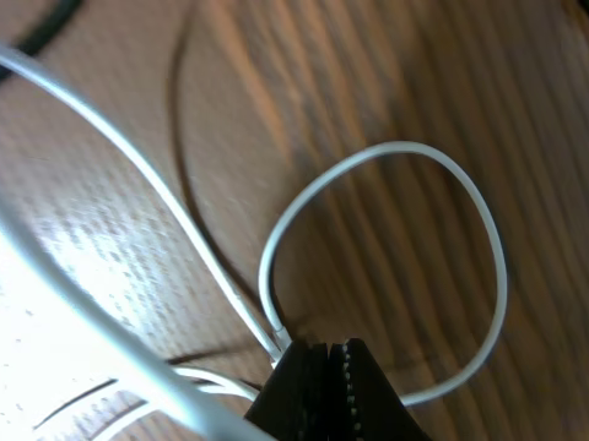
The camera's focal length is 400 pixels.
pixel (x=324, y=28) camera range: 11.9 cm.
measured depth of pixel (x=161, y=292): 12.6 cm.
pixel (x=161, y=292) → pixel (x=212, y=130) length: 5.2 cm.
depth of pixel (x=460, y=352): 14.0 cm.
